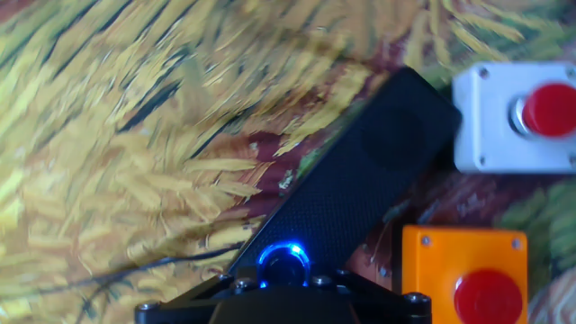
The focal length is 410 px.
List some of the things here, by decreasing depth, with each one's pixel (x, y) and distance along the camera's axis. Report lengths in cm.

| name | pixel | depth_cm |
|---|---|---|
| black rectangular speaker | [396, 136] | 27.3 |
| white box red button | [518, 117] | 25.9 |

